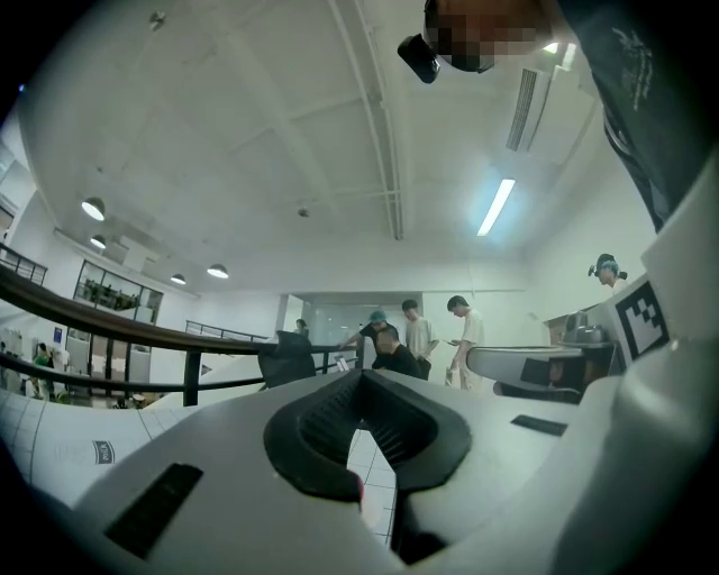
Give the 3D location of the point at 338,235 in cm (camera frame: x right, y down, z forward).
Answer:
(-54.4, -123.4, 403.6)

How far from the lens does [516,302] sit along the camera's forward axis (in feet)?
9.11

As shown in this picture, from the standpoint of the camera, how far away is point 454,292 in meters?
3.13

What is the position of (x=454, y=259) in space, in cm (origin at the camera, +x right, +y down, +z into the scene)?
(195.8, -53.8, 328.0)

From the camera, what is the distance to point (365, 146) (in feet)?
6.45

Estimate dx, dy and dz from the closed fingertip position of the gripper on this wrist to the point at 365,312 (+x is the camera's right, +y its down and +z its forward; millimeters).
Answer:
(134, 765, 4934)

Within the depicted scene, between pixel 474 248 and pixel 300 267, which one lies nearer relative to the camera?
pixel 474 248

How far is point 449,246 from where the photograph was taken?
132.96 inches

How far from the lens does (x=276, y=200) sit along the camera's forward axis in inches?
116.54

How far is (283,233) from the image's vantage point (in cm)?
395.8

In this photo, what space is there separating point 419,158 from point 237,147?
107.88 inches

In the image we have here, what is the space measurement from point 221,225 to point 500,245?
6.61m

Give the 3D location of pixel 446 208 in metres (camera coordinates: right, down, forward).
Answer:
(1.575, -1.427, 2.779)

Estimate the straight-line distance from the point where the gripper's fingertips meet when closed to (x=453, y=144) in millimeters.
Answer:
2762

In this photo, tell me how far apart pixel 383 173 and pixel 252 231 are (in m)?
3.51

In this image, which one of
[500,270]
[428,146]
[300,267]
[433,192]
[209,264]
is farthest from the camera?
[209,264]

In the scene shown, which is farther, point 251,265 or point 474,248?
point 251,265

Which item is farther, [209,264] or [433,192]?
[209,264]

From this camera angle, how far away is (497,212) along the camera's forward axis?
6.391ft

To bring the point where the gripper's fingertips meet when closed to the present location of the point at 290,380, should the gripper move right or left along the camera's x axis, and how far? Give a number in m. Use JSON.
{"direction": "left", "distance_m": 0.437}

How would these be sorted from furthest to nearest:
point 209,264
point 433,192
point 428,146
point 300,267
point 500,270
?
point 209,264 → point 300,267 → point 500,270 → point 433,192 → point 428,146

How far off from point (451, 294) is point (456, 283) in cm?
25.9

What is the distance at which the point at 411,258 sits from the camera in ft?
11.45

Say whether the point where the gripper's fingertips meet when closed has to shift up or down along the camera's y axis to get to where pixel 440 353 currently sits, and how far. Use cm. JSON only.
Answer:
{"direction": "down", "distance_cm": 120.0}

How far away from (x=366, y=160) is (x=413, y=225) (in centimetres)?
167.8

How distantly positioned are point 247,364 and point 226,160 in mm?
3339

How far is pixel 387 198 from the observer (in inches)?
102.47
